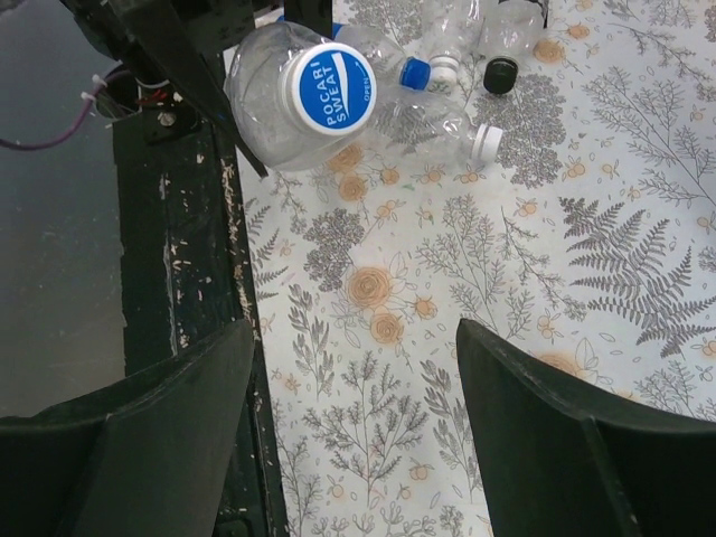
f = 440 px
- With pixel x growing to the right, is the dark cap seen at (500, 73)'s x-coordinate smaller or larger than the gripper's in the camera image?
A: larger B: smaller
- A
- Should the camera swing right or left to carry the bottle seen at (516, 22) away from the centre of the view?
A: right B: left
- B
